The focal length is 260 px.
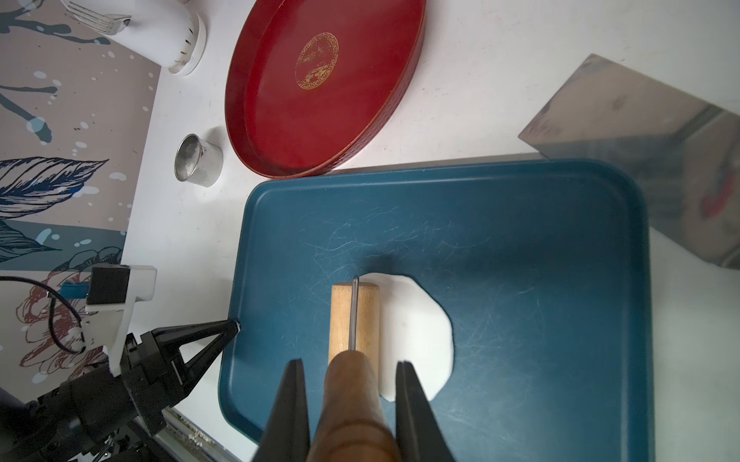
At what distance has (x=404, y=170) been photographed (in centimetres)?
24.0

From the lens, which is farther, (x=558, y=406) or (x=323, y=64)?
(x=323, y=64)

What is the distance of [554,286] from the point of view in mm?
179

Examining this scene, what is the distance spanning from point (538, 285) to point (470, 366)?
0.07 m

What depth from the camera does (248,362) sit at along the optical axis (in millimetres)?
308

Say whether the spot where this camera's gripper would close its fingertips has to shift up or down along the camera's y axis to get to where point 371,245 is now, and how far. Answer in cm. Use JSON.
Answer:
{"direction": "up", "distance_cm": 3.6}

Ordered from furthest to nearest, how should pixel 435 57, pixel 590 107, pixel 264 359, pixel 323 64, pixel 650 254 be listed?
pixel 323 64, pixel 264 359, pixel 435 57, pixel 590 107, pixel 650 254

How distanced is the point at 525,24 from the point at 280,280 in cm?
32.9

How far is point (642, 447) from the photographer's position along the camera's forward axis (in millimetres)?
148

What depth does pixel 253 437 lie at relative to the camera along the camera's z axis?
28.0 cm

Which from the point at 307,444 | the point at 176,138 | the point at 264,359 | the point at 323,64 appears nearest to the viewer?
the point at 307,444

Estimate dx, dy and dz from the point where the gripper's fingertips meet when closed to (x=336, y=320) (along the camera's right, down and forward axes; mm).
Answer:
(-26, 12, 93)

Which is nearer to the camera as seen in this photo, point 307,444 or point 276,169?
point 307,444

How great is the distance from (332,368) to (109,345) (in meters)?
0.28

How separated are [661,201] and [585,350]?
0.10 metres

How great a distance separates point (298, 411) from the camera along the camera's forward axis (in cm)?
6.6

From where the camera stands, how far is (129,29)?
0.41 metres

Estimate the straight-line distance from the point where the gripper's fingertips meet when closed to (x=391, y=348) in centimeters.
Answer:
13.7

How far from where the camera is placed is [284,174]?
318 mm

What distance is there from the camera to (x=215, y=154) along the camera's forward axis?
396 mm

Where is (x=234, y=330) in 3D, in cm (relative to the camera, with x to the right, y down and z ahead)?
(-16.6, 11.5, 31.3)

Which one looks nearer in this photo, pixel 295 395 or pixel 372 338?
pixel 295 395

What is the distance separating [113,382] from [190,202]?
0.872 ft

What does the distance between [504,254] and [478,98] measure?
12.8 cm

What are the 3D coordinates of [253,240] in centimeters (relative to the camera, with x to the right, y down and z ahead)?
(-15.2, 1.5, 33.5)

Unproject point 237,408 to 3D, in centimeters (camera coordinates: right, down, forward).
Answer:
(-15.9, 19.9, 30.6)

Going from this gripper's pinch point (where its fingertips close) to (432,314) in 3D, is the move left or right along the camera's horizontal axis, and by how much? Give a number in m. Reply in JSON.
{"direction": "right", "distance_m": 0.049}
